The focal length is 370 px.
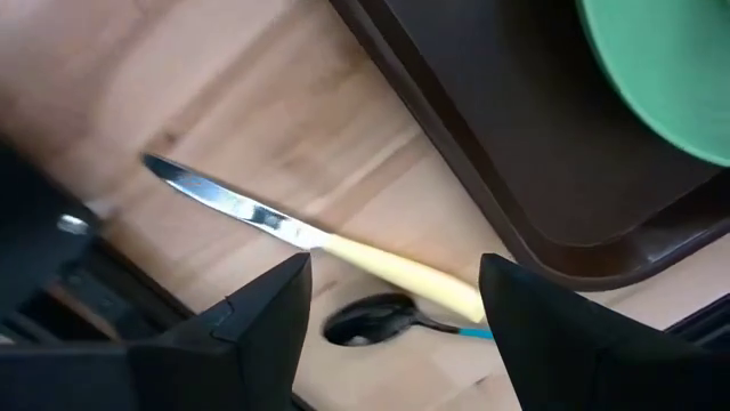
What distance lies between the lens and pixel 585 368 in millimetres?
64

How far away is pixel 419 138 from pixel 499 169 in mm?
49

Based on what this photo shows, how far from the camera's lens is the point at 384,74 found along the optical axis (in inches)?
6.82

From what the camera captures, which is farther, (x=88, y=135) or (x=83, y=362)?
(x=88, y=135)

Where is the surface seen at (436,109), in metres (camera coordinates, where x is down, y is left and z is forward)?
(-0.049, -0.034, 0.182)

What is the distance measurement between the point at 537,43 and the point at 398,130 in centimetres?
8.1

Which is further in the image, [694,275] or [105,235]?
[694,275]

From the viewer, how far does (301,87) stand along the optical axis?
0.612ft

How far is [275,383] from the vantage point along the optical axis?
0.257 ft

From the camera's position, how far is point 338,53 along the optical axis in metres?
0.18

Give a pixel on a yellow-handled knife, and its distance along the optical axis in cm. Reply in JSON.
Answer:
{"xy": [309, 233], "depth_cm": 21.5}

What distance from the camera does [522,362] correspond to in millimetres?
85

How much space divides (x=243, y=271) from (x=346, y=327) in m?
0.07

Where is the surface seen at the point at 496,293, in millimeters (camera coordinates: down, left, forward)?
(22, -33, 96)

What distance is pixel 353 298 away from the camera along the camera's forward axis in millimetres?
235

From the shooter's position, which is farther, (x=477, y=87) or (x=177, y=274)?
(x=177, y=274)

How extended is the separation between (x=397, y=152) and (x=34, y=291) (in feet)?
0.68

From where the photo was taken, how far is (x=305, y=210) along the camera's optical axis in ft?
0.69
